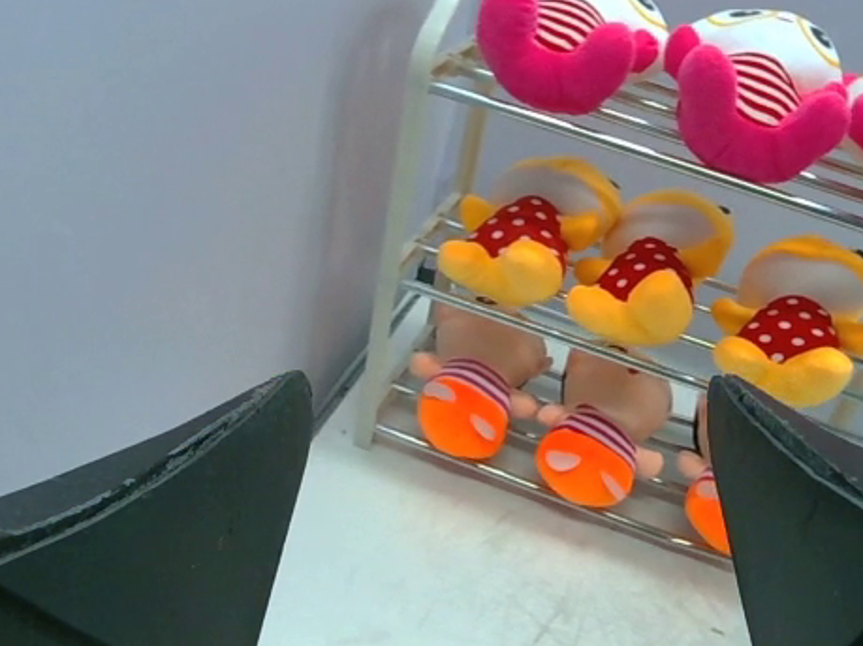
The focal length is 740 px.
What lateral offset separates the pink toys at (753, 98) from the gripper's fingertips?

13.8 cm to the right

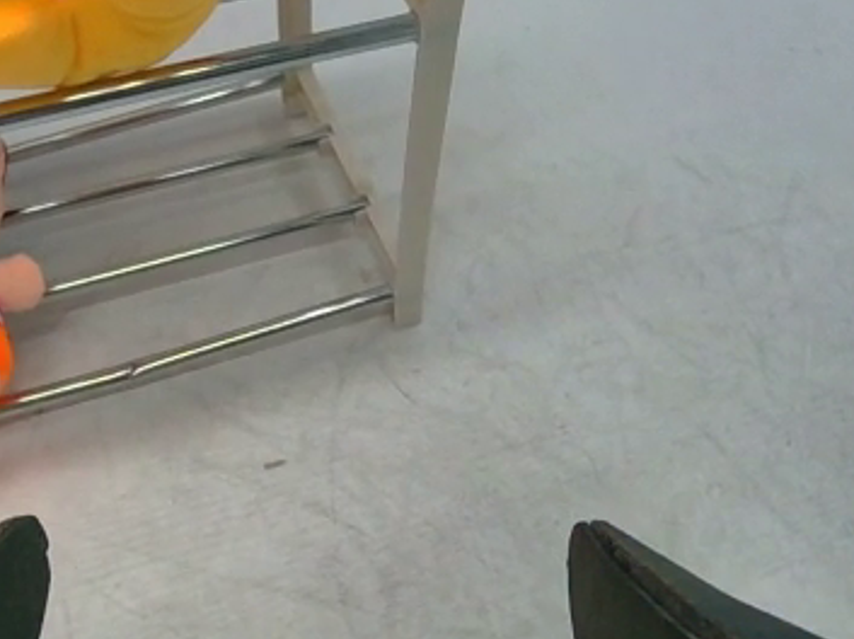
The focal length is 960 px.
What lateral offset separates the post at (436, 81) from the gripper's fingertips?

3.7 cm to the right

